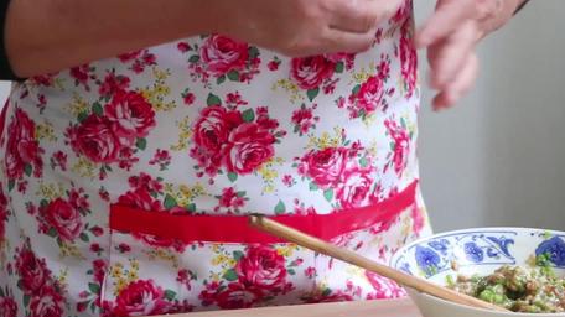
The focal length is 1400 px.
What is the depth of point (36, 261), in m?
1.265
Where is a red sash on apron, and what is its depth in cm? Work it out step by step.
Pixel: (254, 235)
Opposite edges: (110, 228), (413, 203)
Apparent size = √((413 - 110)² + (228 - 203)²) = 304 px
Actual size ≈ 26.4 cm
Depth = focal length × actual size / apparent size = 1400 × 26.4 / 304 = 121.6 cm
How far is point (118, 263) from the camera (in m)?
1.228
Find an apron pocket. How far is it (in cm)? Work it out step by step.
Pixel: (193, 273)
Opposite edges: (107, 270), (312, 285)
Apparent size = √((312 - 107)² + (285 - 270)²) = 206 px
Actual size ≈ 18.2 cm
Depth = focal length × actual size / apparent size = 1400 × 18.2 / 206 = 123.7 cm
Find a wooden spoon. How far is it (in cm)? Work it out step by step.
Pixel: (364, 264)
Opposite edges: (250, 219), (503, 308)
Apparent size = √((503 - 250)² + (308 - 219)²) = 268 px
Actual size ≈ 21.6 cm
Depth = focal length × actual size / apparent size = 1400 × 21.6 / 268 = 112.8 cm
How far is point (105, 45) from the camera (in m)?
1.119
